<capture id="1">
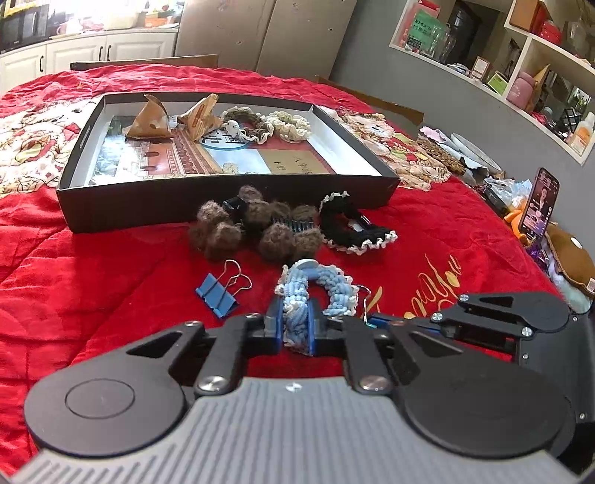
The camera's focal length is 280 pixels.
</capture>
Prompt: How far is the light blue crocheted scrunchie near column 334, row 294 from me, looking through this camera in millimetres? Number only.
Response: 169

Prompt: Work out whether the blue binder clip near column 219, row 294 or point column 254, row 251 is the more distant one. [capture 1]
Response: point column 254, row 251

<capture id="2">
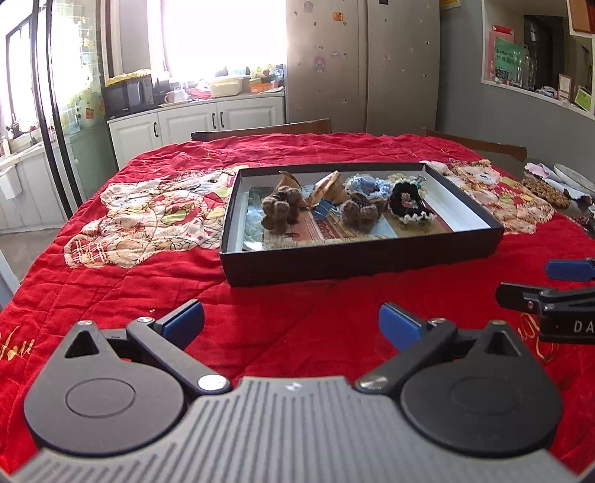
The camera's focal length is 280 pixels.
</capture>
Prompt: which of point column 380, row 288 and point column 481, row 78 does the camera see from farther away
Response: point column 481, row 78

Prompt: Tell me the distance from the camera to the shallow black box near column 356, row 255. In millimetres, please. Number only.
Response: 250

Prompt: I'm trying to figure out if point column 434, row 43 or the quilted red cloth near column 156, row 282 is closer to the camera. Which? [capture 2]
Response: quilted red cloth near column 156, row 282

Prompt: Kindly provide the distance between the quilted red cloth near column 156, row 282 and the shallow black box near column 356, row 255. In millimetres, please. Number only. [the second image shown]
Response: 205

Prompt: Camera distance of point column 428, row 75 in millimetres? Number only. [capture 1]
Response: 977

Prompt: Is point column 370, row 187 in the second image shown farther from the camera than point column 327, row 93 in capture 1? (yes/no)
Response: no

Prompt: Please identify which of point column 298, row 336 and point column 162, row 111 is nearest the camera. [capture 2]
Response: point column 298, row 336

